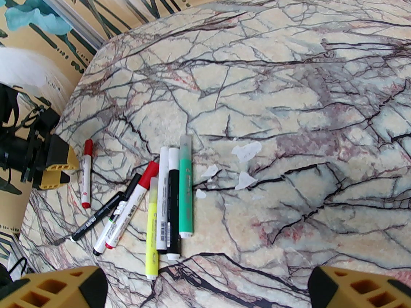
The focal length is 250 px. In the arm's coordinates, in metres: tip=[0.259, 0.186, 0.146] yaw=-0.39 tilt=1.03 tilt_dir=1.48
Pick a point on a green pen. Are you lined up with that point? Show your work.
Green pen: pixel (185, 190)
Spot straight below the gripper: (283, 261)
Gap right in the image ≈ -0.106 m
Gap up in the image ≈ 0.087 m
Image right, in the arm's axes = (cos(yaw), sin(yaw)) = (cos(-0.39), sin(-0.39)) = (0.925, -0.380)
Image up, in the arm's axes = (-sin(yaw), cos(yaw)) = (0.380, 0.925)
Move = gap right * image right + gap up * image up = -0.106 * (0.925, -0.380) + 0.087 * (0.380, 0.925) = (-0.065, 0.121) m
Target = tip + move = (0.259, 0.186) + (-0.065, 0.121) = (0.194, 0.307) m
Length of the move = sqrt((-0.065)^2 + 0.121^2) = 0.137 m
Lined up (within 0.02 m)? 0.137 >= 0.02, so no
